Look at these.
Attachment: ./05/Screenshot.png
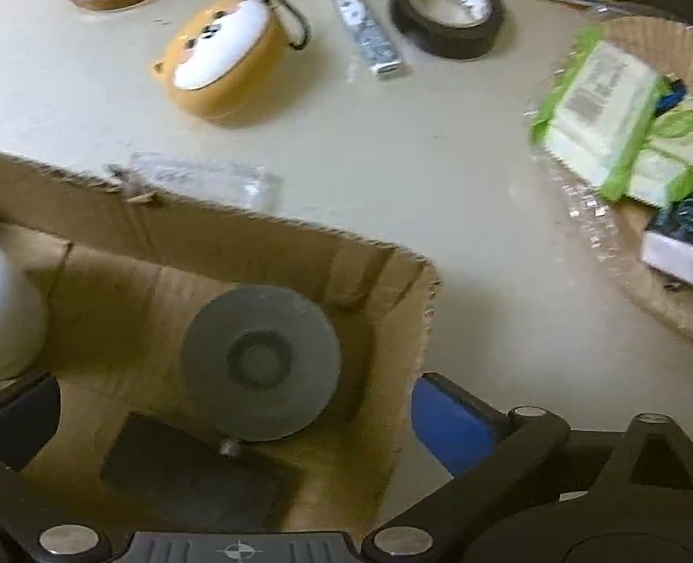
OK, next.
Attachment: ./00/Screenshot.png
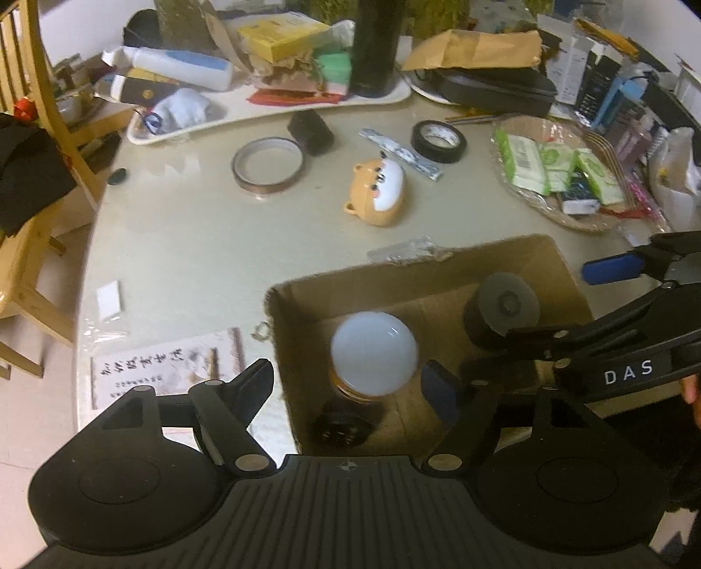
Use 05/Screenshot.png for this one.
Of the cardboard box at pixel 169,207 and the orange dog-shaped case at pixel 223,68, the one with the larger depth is the orange dog-shaped case.
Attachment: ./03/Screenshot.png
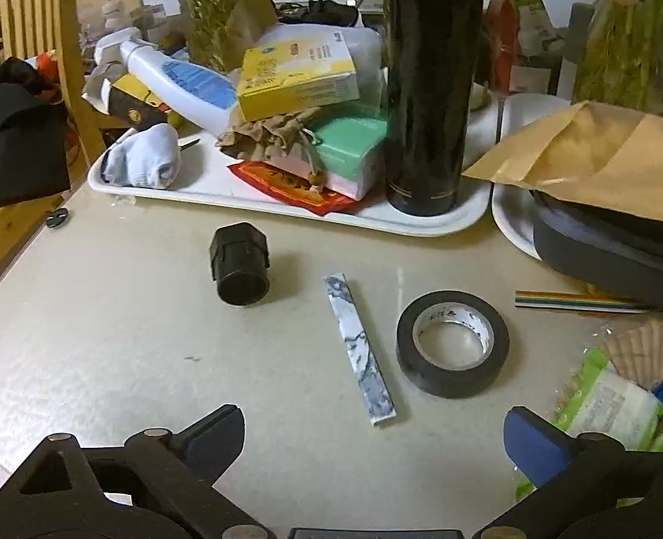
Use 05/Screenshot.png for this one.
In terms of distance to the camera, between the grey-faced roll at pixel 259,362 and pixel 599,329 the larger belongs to pixel 599,329.
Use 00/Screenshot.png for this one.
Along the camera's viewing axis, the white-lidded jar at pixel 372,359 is nineteen centimetres out.
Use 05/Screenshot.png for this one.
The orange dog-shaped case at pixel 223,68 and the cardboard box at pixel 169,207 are nine centimetres apart.
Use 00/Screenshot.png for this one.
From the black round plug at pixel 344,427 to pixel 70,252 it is one hundred nine centimetres.
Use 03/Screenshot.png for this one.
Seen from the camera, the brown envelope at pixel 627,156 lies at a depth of twenty-two centimetres.
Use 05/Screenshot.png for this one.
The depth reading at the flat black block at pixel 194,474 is twenty-one centimetres.
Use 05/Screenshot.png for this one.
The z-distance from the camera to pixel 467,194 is twenty-eight centimetres.
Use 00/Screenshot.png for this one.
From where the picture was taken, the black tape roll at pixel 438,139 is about thirty-nine centimetres away.
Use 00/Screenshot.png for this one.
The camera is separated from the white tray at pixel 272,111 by thirty-seven centimetres.
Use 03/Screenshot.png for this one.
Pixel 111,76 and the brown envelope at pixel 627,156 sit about fifty-three centimetres from each other.
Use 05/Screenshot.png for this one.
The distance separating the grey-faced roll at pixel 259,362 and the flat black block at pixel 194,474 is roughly six centimetres.
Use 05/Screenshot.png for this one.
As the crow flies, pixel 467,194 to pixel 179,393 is seventeen centimetres.
